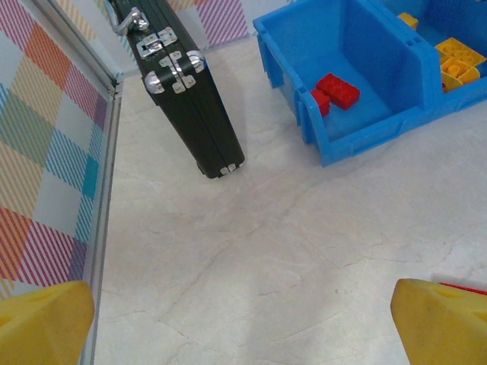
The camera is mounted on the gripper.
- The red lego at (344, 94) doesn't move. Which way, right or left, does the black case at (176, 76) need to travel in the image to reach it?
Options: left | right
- right
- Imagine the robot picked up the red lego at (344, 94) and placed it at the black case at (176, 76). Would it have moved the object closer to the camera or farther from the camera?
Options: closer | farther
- closer
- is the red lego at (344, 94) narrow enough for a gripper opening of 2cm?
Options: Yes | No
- No
